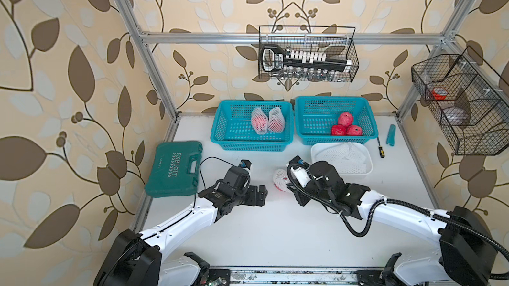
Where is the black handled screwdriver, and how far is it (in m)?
(382, 153), 1.062 m
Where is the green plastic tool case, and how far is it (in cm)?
(175, 170), 96.5 cm
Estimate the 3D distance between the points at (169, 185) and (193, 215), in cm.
46.4
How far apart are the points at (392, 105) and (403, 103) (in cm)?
4.8
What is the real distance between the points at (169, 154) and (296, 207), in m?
0.599
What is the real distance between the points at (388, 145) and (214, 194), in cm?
84.4
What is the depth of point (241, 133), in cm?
115.2
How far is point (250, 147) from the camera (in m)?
1.041
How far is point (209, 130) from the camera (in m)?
1.035
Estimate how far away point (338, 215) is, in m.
0.596
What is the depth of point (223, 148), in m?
1.069
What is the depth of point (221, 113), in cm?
113.8
